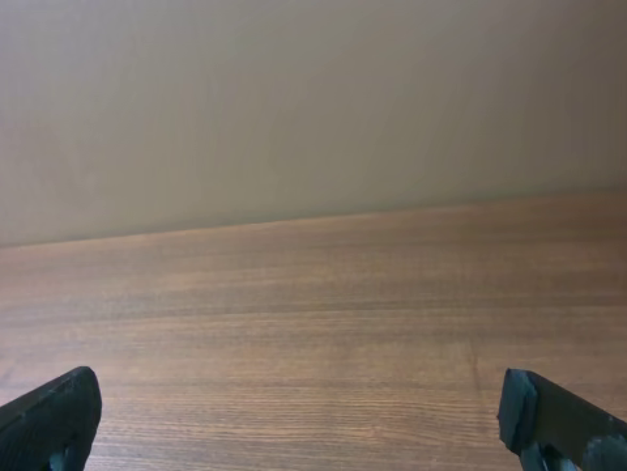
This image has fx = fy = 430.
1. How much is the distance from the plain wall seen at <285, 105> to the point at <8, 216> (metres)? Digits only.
0.529
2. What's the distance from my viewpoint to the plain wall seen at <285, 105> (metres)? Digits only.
0.579
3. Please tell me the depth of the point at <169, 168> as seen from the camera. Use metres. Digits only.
0.642
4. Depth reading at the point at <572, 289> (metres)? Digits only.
0.396
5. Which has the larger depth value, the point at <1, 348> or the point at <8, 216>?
point at <8, 216>
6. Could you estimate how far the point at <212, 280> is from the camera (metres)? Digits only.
0.518
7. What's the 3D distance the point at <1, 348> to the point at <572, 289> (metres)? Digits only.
0.591
